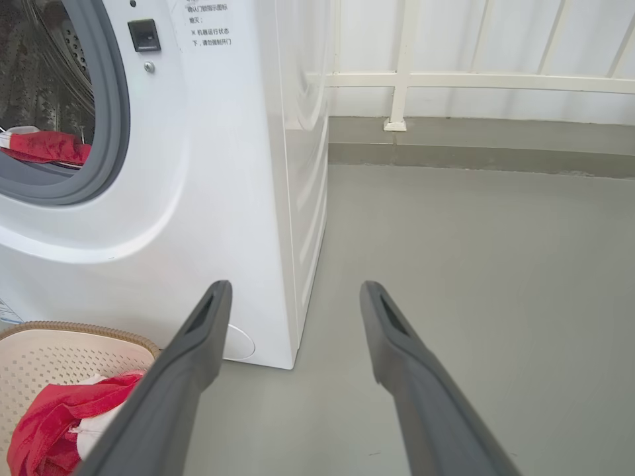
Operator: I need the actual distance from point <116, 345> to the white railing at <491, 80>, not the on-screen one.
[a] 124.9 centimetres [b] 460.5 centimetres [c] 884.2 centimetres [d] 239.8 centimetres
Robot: a
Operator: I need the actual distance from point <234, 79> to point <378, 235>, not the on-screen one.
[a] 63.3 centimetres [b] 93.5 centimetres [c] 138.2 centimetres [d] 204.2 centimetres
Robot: a
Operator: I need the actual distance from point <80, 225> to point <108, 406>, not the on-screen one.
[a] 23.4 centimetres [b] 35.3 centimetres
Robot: a
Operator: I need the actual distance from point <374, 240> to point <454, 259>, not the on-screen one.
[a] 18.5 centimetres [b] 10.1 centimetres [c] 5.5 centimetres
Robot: a
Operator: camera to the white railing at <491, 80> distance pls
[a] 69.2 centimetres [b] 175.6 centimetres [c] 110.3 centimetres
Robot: c
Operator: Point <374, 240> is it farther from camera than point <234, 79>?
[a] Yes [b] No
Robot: a
